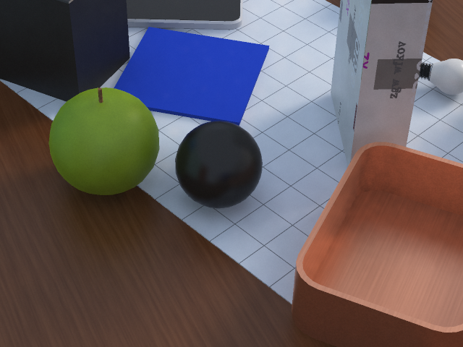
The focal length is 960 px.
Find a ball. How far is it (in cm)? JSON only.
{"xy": [218, 164], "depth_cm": 59.6}
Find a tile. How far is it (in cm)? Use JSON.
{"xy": [193, 74], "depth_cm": 73.8}
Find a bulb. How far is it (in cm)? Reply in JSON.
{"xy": [445, 75], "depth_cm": 71.4}
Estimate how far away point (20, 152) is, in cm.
67.4
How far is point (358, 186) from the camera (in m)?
0.635
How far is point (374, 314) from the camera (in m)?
0.521
